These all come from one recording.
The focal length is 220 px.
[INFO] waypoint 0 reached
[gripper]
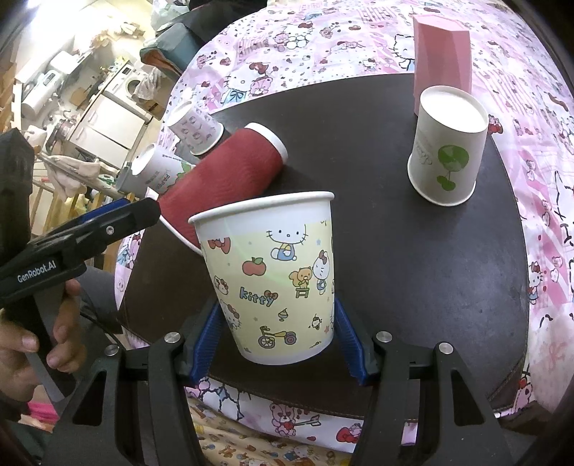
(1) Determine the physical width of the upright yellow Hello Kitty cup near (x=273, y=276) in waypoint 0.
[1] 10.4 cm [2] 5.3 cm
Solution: [2] 5.3 cm
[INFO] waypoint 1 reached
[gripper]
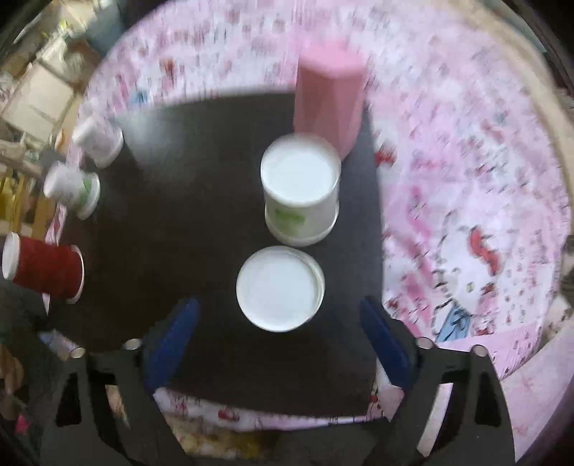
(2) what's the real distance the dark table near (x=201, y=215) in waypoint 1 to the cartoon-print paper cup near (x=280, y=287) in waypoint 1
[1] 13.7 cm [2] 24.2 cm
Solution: [1] 13.7 cm
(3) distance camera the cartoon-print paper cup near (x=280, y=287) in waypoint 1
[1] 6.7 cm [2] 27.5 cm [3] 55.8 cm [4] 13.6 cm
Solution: [4] 13.6 cm
